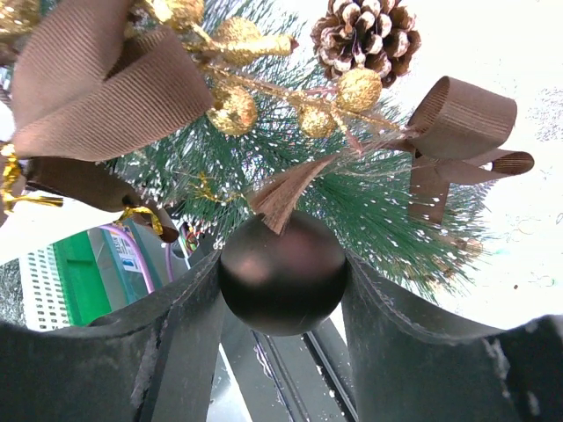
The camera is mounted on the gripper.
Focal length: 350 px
the spot at (x=193, y=278)–the pinecone at (x=369, y=30) distance (centimeters): 10
depth at the dark brown ball ornament at (x=281, y=273) (centimeters): 12
true distance the spot at (x=241, y=278) to the spot at (x=41, y=394) (centimeters): 8
